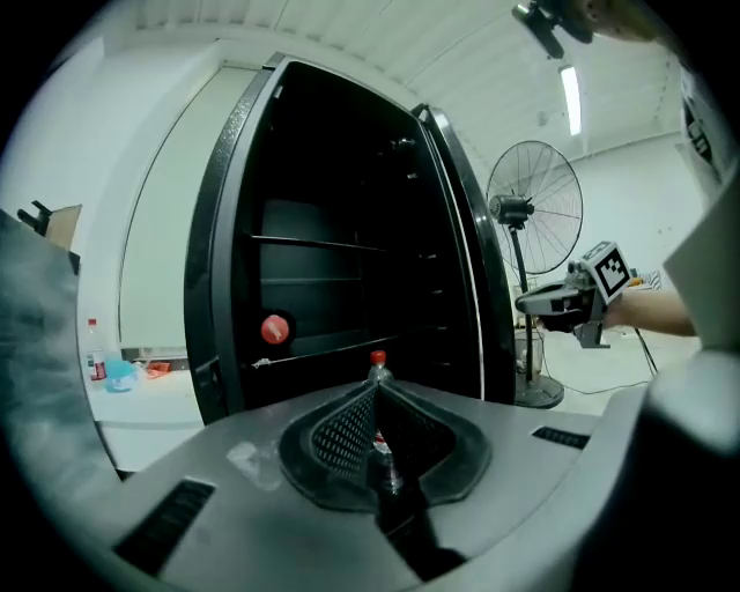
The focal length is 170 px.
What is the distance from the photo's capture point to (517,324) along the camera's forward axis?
7.235 feet

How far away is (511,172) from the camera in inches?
93.72

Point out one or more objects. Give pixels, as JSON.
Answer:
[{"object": "upright bottle", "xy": [378, 363]}, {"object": "round red cap", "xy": [273, 330]}]

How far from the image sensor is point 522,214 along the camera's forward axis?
2.253 feet

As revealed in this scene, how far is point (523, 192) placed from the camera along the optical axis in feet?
7.769

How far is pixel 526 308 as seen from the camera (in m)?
0.228

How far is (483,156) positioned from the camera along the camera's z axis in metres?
2.129

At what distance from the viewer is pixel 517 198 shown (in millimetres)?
685
